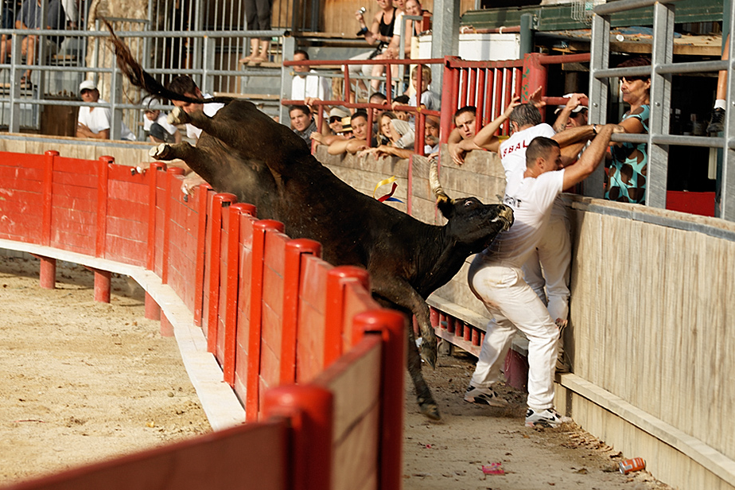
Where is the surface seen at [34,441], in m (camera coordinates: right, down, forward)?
(-1.81, 1.06, 11.01)

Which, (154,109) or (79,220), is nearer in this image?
(79,220)

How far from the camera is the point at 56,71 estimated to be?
31.1m

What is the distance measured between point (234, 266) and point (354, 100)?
16.3m

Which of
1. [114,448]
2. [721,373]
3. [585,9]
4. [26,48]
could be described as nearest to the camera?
[721,373]

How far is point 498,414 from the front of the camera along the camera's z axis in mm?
12669

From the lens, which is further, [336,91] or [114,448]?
[336,91]

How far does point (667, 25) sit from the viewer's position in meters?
10.8

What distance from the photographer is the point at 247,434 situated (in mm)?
3651

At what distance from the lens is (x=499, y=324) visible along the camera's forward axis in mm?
13085

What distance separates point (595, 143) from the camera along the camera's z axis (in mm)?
11409

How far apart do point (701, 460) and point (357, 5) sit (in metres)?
28.9

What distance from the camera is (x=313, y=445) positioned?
3.92 m

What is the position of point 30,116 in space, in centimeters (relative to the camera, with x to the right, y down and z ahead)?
(-566, -216, 3407)

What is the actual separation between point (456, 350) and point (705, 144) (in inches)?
287

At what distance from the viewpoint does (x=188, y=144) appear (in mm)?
14002

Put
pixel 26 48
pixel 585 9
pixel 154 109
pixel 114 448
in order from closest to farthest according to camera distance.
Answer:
pixel 114 448
pixel 585 9
pixel 154 109
pixel 26 48

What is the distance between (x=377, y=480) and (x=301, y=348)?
2529mm

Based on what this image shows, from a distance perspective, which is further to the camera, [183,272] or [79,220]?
[79,220]

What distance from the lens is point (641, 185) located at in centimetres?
1210

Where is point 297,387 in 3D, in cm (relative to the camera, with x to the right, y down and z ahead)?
(-13, 27, 387)

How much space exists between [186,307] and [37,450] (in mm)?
5026

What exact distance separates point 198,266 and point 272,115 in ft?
54.2
